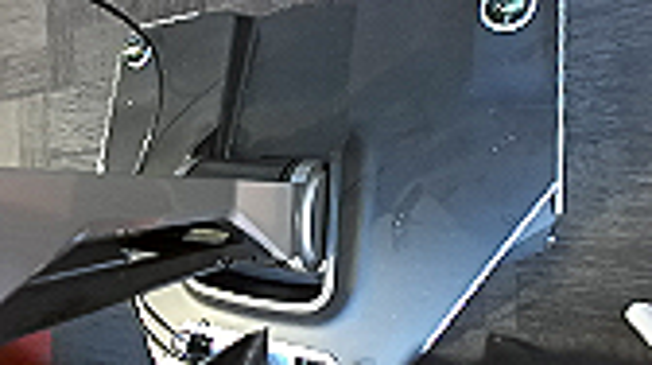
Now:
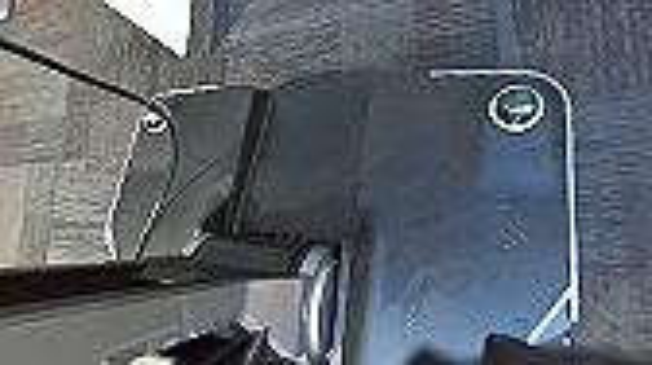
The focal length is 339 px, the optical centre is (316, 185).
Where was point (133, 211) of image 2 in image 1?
[124, 148]
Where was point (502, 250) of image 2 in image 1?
[490, 152]
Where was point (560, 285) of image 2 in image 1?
[545, 181]
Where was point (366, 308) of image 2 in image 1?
[358, 218]
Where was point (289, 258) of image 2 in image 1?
[277, 174]
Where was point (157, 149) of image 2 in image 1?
[141, 83]
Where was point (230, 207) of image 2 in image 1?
[220, 136]
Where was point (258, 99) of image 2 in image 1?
[241, 24]
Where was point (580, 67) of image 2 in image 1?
out of view
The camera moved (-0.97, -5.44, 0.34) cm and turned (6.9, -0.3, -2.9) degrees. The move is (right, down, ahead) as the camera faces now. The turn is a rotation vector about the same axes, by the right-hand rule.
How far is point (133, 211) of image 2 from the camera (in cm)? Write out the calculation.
Same point in image 1: (124, 148)
Lens distortion: small
Corrected for the turn = (124, 148) rotated by (-6.9, 0.3, 2.9) degrees = (129, 179)
Disparity in y = 179 - 211 = -32 px
Pixels from centre = 179 - 185 = -6 px
Depth = (focal length * move down - pixels from centre * move ahead) / disparity = (339 * (-5.44) - (-6) * 0.34) / (-32) = (-1844.16 - (-2.04)) / (-32) = -1842.12 / (-32) = 57.6 cm
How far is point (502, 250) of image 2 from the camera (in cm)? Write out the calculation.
Same point in image 1: (490, 152)
Lens distortion: small
Corrected for the turn = (490, 152) rotated by (-6.9, 0.3, 2.9) degrees = (492, 202)
Disparity in y = 202 - 250 = -48 px
Pixels from centre = 202 - 185 = 17 px
Depth = (focal length * move down - pixels from centre * move ahead) / disparity = (339 * (-5.44) - 17 * 0.34) / (-48) = (-1844.16 - 5.78) / (-48) = -1849.94 / (-48) = 38.5 cm
